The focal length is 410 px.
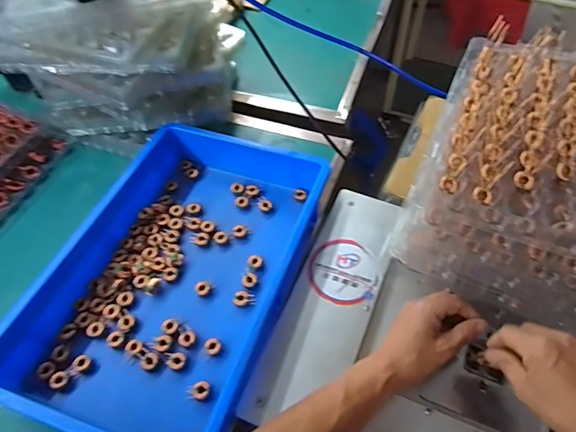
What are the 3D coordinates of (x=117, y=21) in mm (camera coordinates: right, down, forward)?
(-249, -286, 620)

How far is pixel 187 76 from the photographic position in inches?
27.69

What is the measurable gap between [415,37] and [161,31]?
4.656ft

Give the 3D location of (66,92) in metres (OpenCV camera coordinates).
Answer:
(-0.364, -0.205, 0.705)

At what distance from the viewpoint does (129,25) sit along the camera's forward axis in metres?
0.62

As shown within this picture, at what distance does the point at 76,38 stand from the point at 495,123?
59.4 centimetres

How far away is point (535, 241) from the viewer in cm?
42.3

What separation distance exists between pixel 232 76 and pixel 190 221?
353mm

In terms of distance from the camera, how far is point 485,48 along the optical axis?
522 mm

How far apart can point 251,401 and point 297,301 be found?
0.13 m

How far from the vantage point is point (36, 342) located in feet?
1.74

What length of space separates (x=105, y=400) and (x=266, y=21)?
32.94 inches

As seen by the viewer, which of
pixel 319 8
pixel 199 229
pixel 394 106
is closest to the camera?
pixel 199 229

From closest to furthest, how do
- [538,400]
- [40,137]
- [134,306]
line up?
[538,400], [134,306], [40,137]

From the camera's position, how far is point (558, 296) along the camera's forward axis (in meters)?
0.46

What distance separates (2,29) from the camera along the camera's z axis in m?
0.67

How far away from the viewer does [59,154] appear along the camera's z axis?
743mm

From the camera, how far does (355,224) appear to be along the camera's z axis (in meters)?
0.60

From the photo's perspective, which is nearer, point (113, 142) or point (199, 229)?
point (199, 229)

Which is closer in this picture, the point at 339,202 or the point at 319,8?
the point at 339,202

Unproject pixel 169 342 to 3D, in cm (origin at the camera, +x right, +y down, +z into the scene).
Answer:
(-14.8, 16.0, 53.9)

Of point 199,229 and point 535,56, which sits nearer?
point 535,56

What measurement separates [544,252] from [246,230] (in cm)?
39.8
